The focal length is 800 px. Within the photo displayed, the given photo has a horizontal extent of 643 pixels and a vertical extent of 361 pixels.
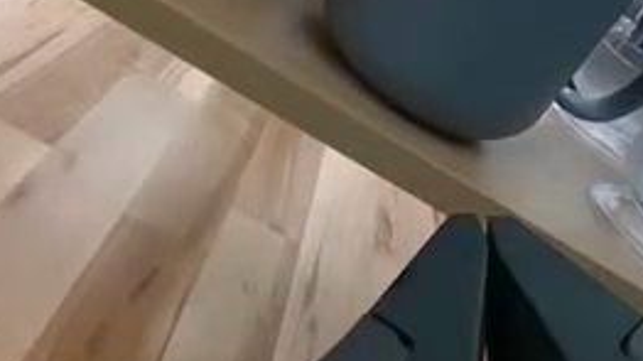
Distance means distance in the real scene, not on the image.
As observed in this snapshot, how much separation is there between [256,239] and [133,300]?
93mm

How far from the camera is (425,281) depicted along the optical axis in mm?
82

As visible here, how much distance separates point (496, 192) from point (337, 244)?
0.235m

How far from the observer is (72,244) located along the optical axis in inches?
14.13

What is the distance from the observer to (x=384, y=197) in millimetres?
543

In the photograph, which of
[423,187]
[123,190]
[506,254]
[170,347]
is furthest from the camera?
[123,190]

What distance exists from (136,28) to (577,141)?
20.1cm

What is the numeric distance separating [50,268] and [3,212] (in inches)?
1.36

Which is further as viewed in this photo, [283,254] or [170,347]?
[283,254]

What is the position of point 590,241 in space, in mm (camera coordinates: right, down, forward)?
(87, 20, 251)

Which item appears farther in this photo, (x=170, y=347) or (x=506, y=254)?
(x=170, y=347)

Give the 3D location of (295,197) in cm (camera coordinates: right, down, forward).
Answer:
(-1.4, 1.0, 48.3)

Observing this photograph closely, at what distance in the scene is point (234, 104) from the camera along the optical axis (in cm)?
53.8

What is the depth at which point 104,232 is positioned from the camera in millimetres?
375

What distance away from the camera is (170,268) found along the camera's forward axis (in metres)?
0.378

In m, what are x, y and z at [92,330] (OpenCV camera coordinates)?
(-0.087, 0.057, 0.327)

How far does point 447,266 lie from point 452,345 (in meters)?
0.018

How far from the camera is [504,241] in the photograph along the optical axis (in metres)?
0.093

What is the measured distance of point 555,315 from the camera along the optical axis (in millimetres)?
73

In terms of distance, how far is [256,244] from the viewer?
0.426m

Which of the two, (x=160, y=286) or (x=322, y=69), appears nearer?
(x=322, y=69)

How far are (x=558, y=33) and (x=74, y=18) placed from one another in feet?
1.215

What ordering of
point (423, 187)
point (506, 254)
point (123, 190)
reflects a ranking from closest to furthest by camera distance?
point (506, 254)
point (423, 187)
point (123, 190)
